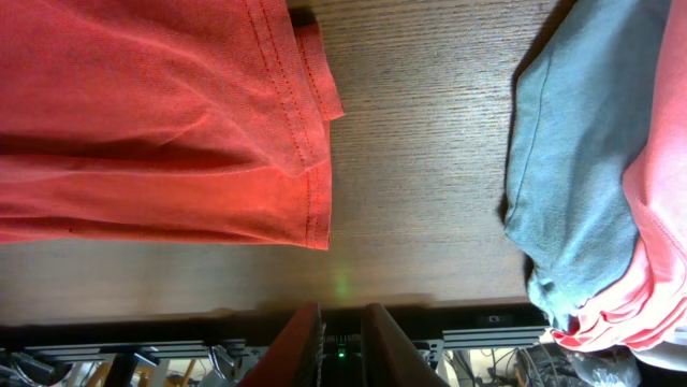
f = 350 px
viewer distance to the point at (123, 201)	21.8 centimetres
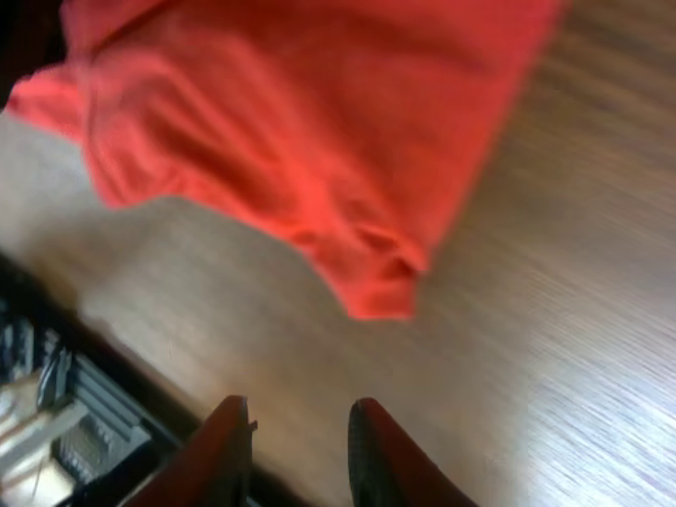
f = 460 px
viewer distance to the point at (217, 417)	7.9 centimetres
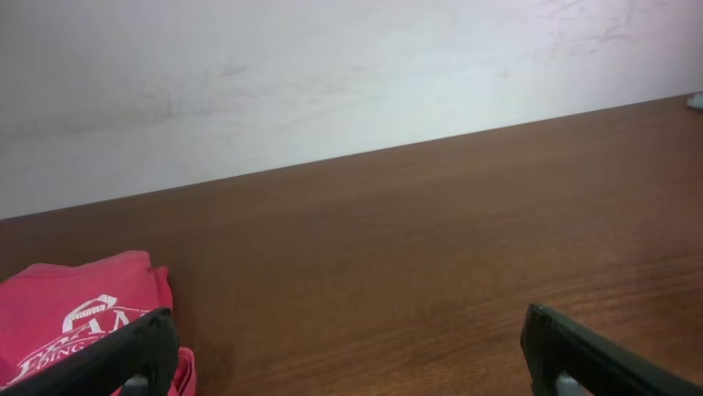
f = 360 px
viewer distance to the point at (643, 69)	67.3 centimetres
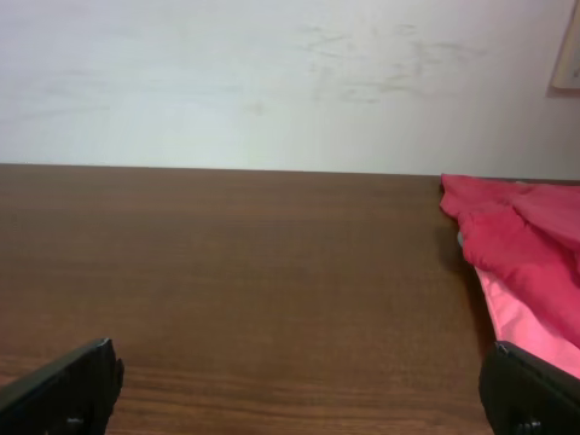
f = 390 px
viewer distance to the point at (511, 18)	51.0 centimetres
